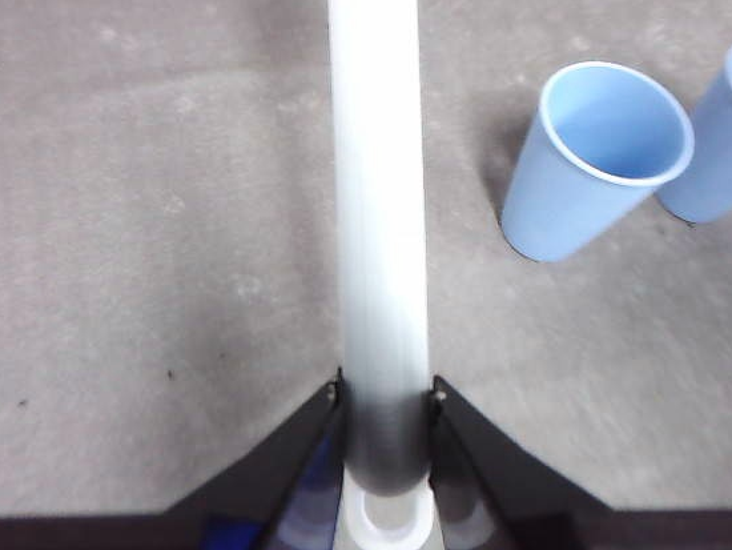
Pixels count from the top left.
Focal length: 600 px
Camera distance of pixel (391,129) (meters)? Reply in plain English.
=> Around 0.116 meters.
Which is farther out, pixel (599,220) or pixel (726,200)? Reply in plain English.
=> That would be pixel (726,200).
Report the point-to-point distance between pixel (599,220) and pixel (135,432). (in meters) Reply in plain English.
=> Roughly 0.276 meters in a straight line.
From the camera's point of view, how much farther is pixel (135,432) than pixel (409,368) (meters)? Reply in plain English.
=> Around 0.199 meters, I think.
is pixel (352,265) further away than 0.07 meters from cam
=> Yes.
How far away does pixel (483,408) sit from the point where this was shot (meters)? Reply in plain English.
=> Roughly 0.346 meters.
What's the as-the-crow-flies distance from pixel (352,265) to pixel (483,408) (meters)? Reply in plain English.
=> They're about 0.249 meters apart.
